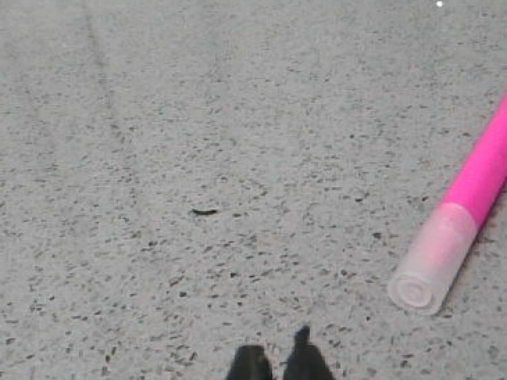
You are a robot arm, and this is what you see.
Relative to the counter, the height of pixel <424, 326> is 0.000 m.
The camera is 0.139 m above the counter.
